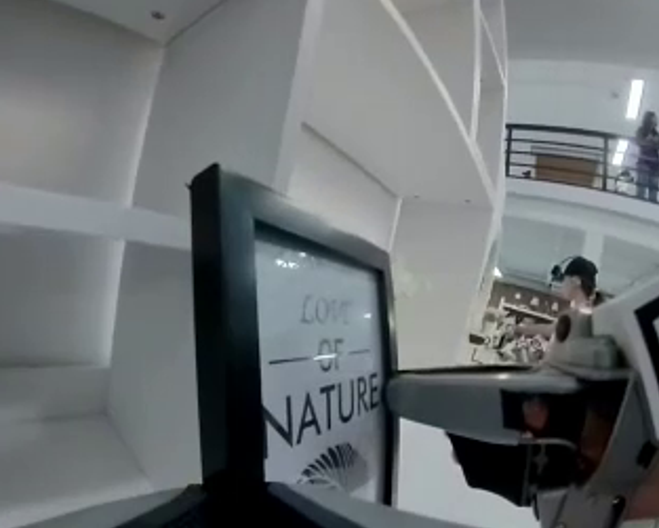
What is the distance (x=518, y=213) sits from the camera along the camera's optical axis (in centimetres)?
430.2

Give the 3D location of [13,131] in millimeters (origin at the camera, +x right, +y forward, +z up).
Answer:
(-292, 213, 152)

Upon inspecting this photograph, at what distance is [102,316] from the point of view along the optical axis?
1.028 feet

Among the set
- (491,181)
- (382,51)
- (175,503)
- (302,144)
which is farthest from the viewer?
(491,181)

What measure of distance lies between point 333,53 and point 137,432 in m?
0.486

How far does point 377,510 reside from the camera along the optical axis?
78mm

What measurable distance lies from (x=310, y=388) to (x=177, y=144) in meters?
0.254

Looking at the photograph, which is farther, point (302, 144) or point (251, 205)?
point (302, 144)

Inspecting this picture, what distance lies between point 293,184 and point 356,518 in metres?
0.541

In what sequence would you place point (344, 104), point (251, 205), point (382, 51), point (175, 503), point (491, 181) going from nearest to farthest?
point (175, 503)
point (251, 205)
point (382, 51)
point (344, 104)
point (491, 181)

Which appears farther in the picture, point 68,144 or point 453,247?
point 453,247

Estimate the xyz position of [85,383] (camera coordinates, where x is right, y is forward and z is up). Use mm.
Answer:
(-295, 293, -140)

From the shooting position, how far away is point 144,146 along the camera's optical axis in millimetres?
318

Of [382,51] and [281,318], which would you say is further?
[382,51]

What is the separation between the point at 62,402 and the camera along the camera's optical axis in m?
0.267

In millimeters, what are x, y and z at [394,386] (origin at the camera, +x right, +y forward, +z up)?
(38, 171, -66)

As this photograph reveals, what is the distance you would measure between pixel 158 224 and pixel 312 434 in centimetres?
12.1

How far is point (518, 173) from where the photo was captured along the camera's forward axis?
14.910 ft

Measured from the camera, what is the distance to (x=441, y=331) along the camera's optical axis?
0.741 m

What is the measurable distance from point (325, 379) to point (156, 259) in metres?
0.227

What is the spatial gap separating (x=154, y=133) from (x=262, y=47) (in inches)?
6.41

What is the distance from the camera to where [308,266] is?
13.8cm

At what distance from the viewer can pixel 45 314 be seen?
0.260 meters
